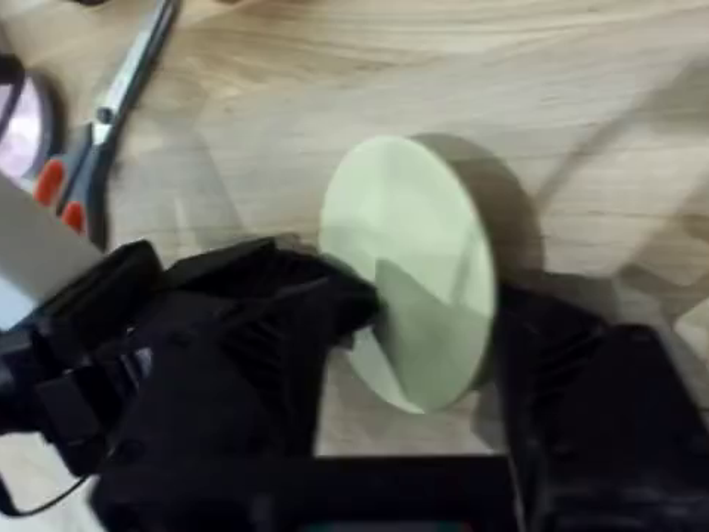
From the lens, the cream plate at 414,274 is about 22.0 cm away.
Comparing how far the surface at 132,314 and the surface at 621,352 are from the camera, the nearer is the surface at 621,352.
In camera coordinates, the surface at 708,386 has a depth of 17.9 cm.
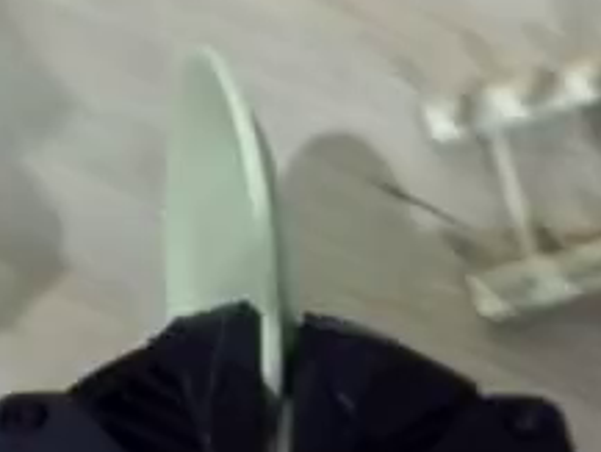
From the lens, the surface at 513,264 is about 38.9 cm away.
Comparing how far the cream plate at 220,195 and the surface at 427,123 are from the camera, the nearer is the cream plate at 220,195.
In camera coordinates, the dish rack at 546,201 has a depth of 39.0 cm.
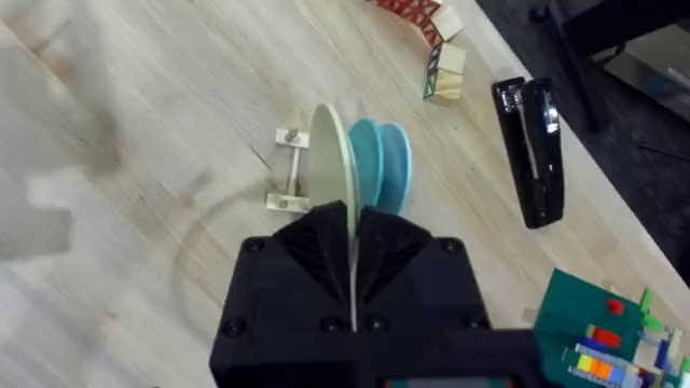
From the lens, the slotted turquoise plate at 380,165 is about 31.8 cm away.
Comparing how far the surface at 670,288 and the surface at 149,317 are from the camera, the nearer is the surface at 149,317.
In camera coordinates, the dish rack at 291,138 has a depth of 40.7 cm.
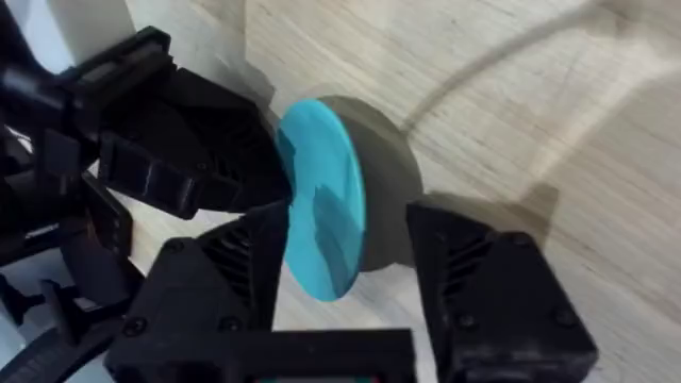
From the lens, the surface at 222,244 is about 15.7 cm away.
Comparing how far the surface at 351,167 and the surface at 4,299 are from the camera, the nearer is the surface at 351,167.
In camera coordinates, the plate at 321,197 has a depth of 22.4 cm.
